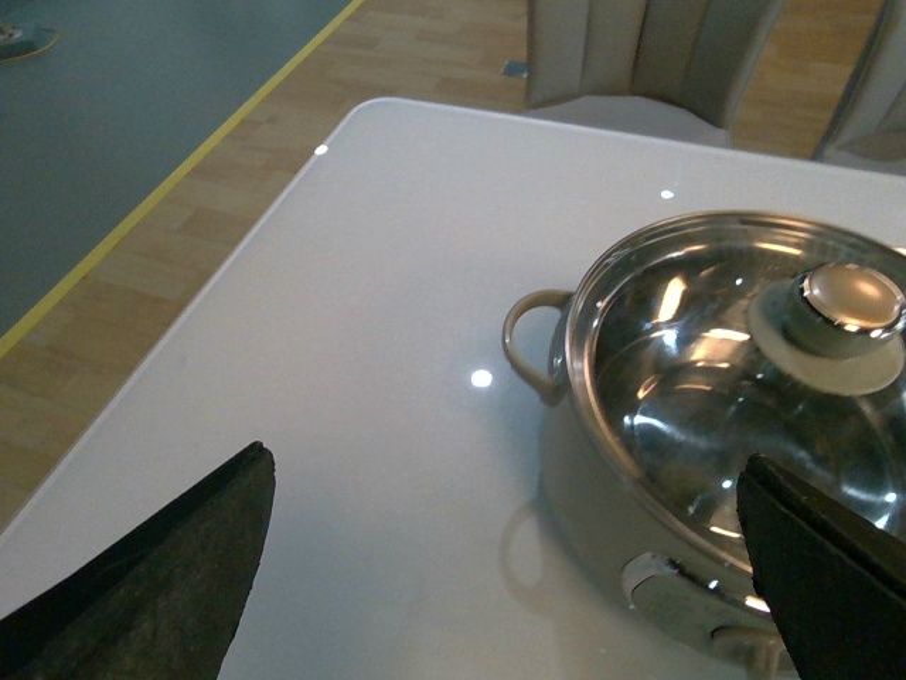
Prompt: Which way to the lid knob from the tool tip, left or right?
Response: right

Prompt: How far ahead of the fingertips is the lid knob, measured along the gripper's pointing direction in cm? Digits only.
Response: 14.0

